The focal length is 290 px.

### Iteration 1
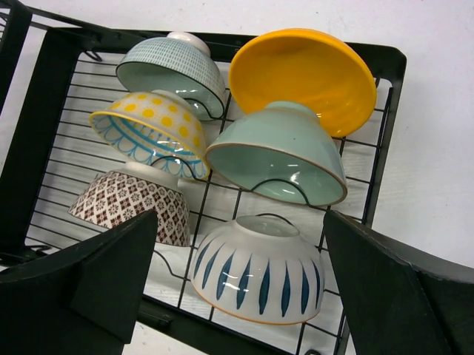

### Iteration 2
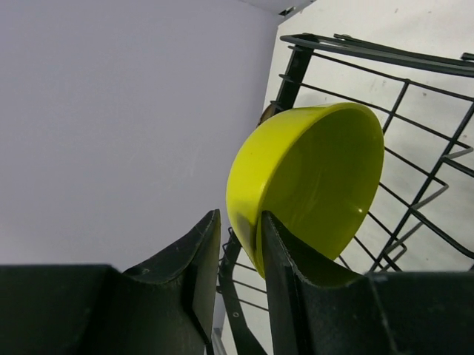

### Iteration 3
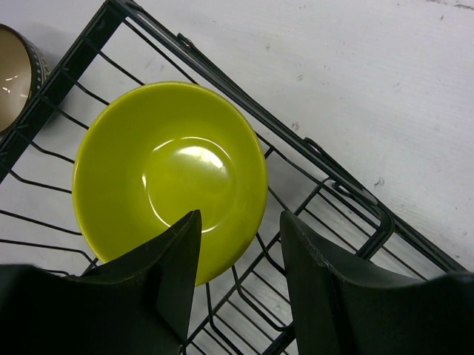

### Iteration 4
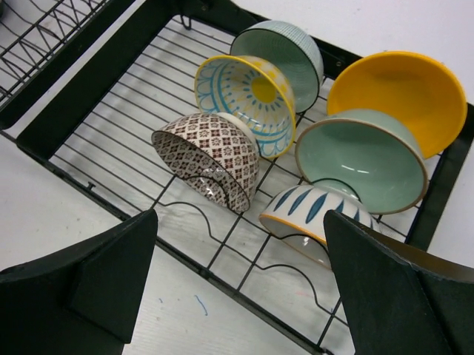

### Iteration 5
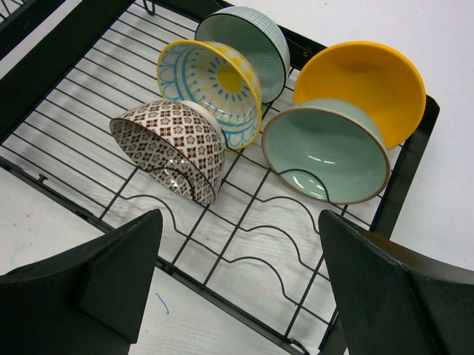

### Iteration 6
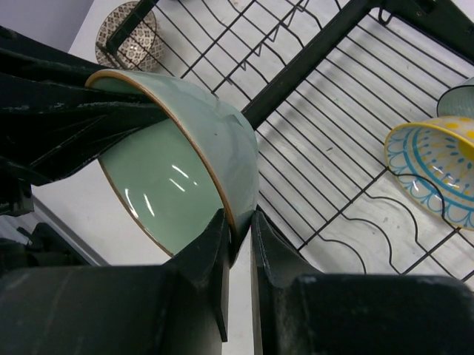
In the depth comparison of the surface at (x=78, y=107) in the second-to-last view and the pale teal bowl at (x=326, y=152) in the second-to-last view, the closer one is the pale teal bowl at (x=326, y=152) in the second-to-last view.
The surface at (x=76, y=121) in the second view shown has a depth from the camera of 51.8 cm.
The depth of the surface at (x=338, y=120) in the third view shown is 26.9 cm.
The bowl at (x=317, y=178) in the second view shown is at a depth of 22.0 cm.
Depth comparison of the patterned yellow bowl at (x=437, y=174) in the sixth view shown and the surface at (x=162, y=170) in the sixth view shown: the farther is the patterned yellow bowl at (x=437, y=174) in the sixth view shown.
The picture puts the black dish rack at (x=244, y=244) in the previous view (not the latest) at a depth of 31.5 cm.
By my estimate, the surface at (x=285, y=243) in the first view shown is 21.4 cm from the camera.
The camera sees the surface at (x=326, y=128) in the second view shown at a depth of 19.4 cm.
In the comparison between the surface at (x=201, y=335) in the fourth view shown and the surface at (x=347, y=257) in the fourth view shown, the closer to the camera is the surface at (x=347, y=257) in the fourth view shown.
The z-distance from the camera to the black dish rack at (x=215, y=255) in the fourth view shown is 31.0 cm.
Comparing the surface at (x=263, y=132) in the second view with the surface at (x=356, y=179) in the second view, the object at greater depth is the surface at (x=356, y=179) in the second view.
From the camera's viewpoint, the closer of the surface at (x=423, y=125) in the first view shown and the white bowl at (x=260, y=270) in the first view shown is the white bowl at (x=260, y=270) in the first view shown.
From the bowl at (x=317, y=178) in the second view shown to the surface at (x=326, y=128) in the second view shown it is 4.1 cm.
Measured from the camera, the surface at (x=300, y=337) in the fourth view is 27.4 cm away.
